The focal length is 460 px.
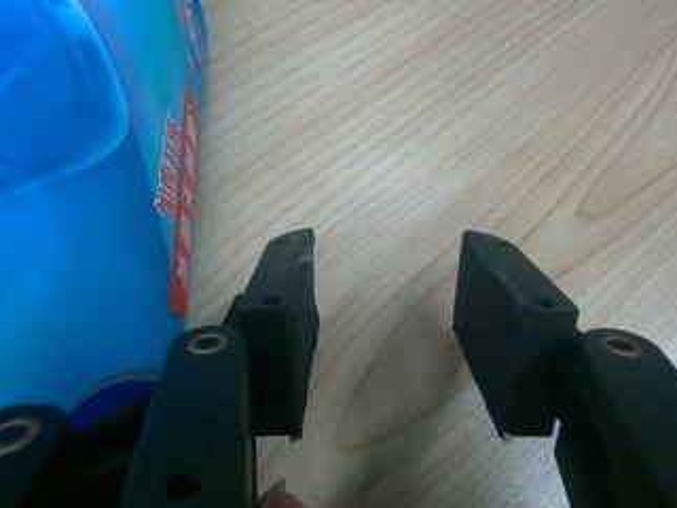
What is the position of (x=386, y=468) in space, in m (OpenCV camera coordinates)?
(0.010, 0.046, 0.097)

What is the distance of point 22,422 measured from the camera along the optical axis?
2.25 inches

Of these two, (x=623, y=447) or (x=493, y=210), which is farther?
(x=493, y=210)

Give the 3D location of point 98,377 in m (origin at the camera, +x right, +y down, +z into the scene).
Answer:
(-0.042, 0.022, 0.080)

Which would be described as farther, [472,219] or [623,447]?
[472,219]

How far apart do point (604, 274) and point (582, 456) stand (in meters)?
0.067

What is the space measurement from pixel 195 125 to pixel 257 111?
40 millimetres

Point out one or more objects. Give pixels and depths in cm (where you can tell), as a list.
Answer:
- pale bench [532,136]: 14.1 cm
- blue packet [24,244]

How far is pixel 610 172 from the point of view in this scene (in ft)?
0.437

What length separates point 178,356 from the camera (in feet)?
0.221

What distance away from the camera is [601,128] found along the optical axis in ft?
0.464

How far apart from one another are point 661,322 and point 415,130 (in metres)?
0.085

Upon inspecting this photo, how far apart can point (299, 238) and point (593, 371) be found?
5.9 cm

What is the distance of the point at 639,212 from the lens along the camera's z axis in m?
0.126

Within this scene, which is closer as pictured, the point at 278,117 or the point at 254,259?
the point at 254,259

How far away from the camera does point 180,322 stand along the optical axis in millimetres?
90

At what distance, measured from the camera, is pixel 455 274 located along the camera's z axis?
4.68 inches

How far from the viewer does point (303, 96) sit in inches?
6.00
